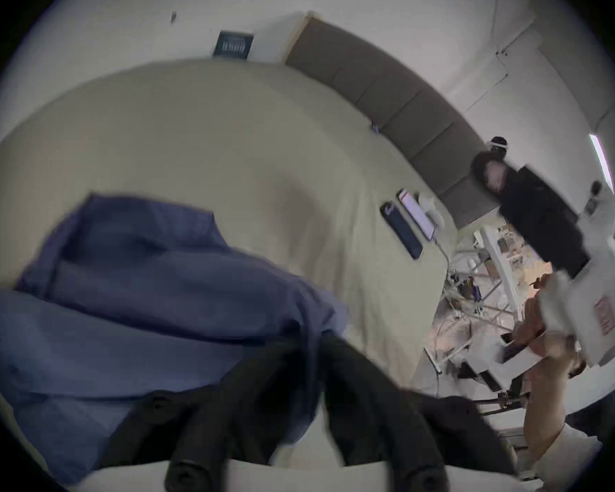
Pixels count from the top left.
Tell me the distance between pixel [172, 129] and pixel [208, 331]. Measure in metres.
~0.333 metres
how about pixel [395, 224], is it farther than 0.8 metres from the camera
Nope
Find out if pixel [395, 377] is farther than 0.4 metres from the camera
Nope
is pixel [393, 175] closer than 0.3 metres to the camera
Nope
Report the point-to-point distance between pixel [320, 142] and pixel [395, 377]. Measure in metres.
~0.498 metres
